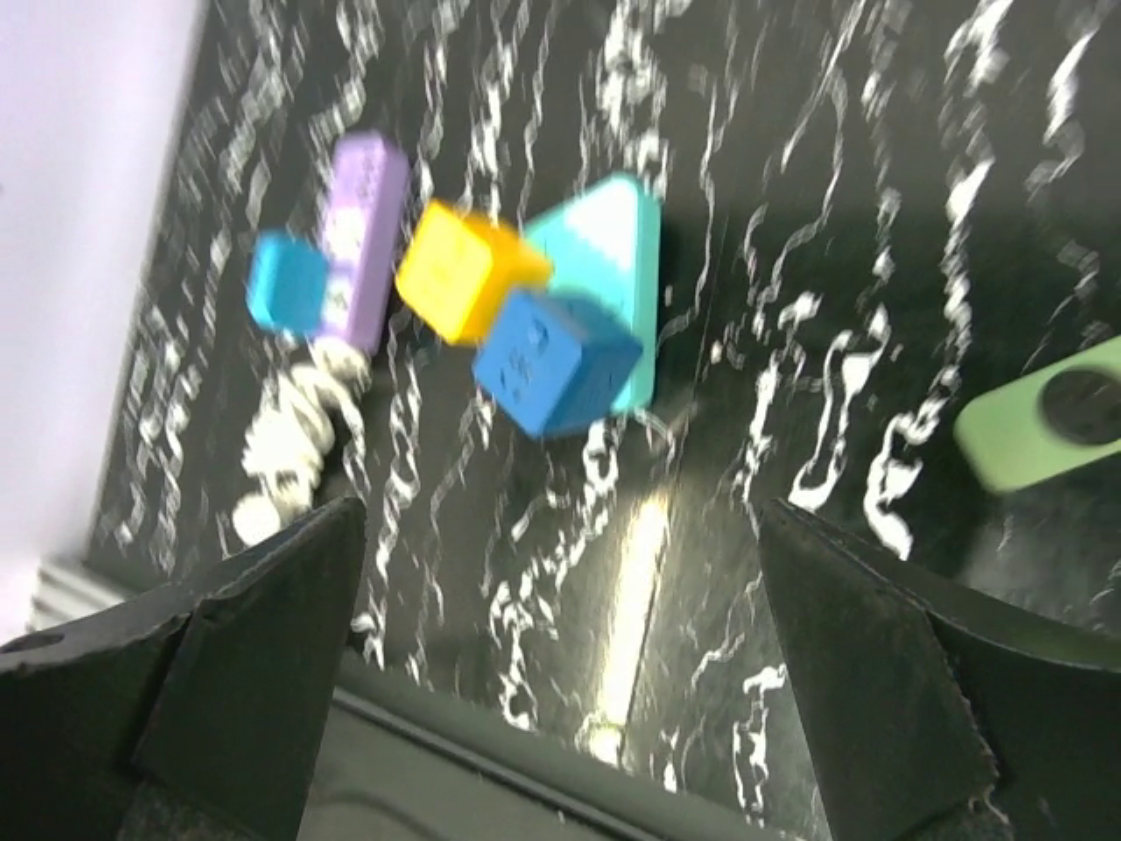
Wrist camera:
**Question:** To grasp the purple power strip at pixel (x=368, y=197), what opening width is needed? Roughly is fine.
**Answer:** 2 in

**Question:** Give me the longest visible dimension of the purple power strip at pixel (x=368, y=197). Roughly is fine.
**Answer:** 6 in

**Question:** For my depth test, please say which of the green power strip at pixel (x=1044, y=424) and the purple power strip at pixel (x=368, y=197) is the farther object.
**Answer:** the purple power strip

